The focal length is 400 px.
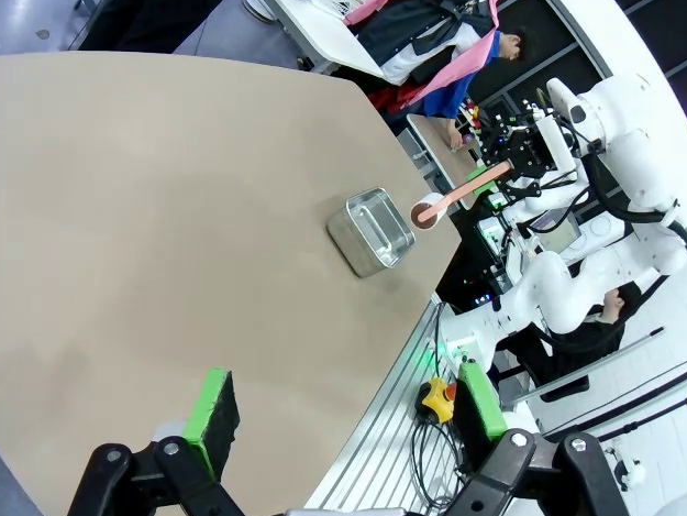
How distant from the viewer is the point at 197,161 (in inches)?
18.69

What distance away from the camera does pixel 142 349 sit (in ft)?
1.016

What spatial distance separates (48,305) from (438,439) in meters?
0.826

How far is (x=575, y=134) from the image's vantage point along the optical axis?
48.8 cm

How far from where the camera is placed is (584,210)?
13.305 ft

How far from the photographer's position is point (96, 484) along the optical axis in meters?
0.075

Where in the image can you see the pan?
(370, 229)

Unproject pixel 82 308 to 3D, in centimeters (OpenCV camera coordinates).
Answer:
(-21.7, 4.1, 28.2)

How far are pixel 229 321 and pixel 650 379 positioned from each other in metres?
3.562

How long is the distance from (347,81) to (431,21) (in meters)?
0.956

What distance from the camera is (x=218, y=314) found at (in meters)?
0.392

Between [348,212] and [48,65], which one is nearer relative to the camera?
[48,65]

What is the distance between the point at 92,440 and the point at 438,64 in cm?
212.6

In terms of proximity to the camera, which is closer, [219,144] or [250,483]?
[250,483]

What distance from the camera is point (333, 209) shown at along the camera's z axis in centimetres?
67.6

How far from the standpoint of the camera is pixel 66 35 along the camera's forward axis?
4.494 feet

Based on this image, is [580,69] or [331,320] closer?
[331,320]

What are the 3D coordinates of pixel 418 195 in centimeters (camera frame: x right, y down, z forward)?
(20.3, -17.1, 106.5)
